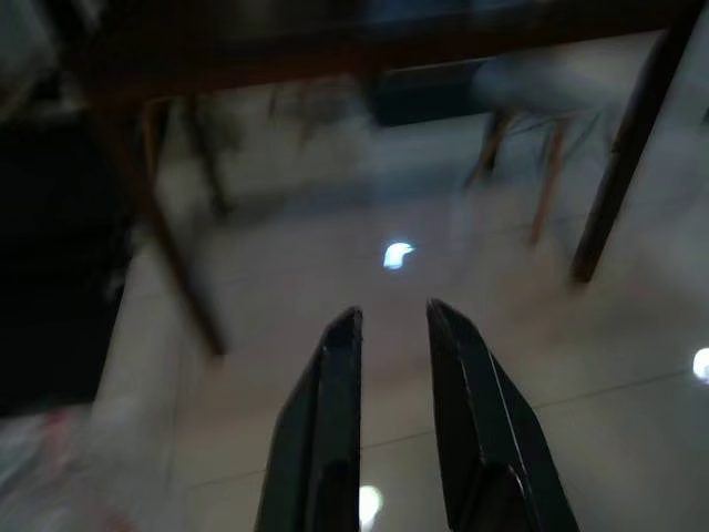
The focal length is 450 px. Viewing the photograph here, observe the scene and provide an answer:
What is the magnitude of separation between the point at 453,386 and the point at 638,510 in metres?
0.954

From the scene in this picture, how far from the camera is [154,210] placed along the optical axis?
80.0cm

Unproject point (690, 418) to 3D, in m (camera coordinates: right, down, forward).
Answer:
(0.662, 0.304, 0.896)

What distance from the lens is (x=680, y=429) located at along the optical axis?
881mm

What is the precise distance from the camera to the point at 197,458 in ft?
2.911

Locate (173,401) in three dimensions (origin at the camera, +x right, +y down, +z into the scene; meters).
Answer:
(-0.398, 0.295, 0.975)

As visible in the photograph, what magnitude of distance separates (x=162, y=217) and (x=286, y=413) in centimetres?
81.9

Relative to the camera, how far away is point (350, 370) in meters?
0.081

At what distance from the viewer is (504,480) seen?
0.213 ft

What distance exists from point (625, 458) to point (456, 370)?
0.975m

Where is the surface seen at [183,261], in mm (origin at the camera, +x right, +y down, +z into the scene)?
(-332, -8, 862)

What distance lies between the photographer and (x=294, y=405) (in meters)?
0.077

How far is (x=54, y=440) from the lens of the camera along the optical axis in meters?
0.859

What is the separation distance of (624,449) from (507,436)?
986 mm

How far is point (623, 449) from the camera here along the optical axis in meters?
0.862

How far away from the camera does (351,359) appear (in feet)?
0.276

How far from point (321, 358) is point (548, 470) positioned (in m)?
0.041

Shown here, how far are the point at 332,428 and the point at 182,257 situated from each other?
33.71 inches
